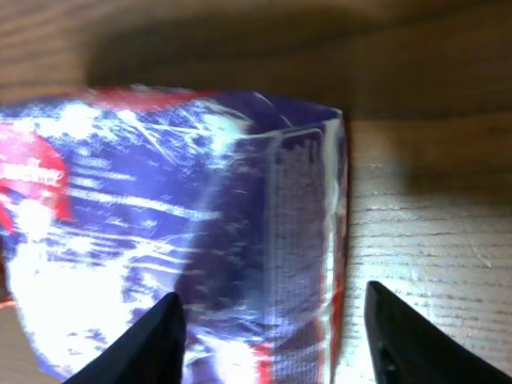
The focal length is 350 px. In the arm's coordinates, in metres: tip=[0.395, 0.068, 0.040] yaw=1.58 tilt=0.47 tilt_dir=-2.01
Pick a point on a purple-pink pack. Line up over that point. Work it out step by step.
Purple-pink pack: pixel (172, 187)
Going straight down, the gripper lands at: (263, 317)
Error right in the image ≈ -0.020 m
Error up in the image ≈ 0.037 m
Image right, in the arm's axes = (cos(yaw), sin(yaw)) = (cos(1.58), sin(1.58)) = (-0.009, 1.000)
Image up, in the arm's axes = (-sin(yaw), cos(yaw)) = (-1.000, -0.009)
Move = error right * image right + error up * image up = -0.020 * (-0.009, 1.000) + 0.037 * (-1.000, -0.009) = (-0.037, -0.020) m
New position = tip + move = (0.395, 0.068) + (-0.037, -0.020) = (0.358, 0.048) m
Length of the move = sqrt((-0.037)^2 + (-0.020)^2) = 0.042 m
Lined up to begin with (within 0.02 m)? 0.042 >= 0.02, so no
